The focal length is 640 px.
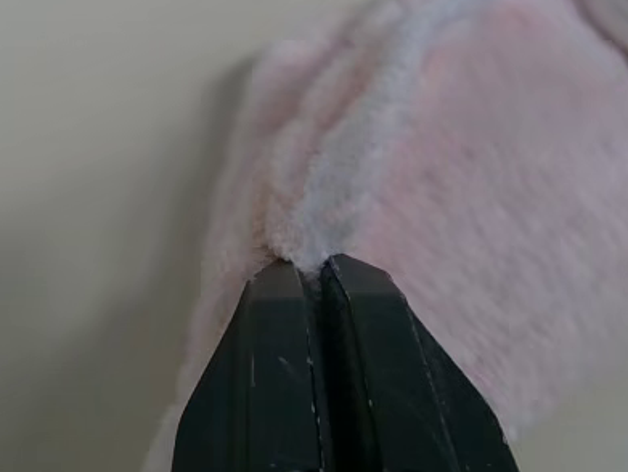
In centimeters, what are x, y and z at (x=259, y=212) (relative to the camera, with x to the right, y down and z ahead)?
(-1.0, -0.4, 10.9)

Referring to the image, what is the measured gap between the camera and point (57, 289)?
117 millimetres

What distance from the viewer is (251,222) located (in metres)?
0.110

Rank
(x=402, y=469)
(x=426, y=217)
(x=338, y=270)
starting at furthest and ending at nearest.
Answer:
(x=426, y=217), (x=338, y=270), (x=402, y=469)

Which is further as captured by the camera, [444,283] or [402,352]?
[444,283]

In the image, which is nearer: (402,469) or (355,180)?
(402,469)

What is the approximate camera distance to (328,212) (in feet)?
0.333

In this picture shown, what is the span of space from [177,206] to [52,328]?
0.035m

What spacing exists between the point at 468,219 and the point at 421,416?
0.060 metres

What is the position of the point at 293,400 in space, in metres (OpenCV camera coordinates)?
(-0.002, 0.017, 0.065)

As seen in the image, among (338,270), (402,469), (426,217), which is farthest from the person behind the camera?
(426,217)

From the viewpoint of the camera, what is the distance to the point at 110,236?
125mm

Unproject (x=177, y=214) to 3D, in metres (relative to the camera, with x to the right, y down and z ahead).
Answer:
(-0.028, -0.004, 0.128)

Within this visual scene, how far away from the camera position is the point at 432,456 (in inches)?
2.41

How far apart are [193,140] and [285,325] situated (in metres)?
0.078

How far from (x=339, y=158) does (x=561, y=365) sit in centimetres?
5.2

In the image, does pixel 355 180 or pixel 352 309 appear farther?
pixel 355 180

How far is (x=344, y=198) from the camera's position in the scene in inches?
4.06

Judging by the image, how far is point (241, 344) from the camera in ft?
0.233

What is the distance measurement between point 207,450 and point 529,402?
0.067 m

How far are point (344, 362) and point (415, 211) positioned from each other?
5.0 cm

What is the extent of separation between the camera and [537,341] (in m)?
0.113

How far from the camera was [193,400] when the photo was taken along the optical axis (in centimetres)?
6.5
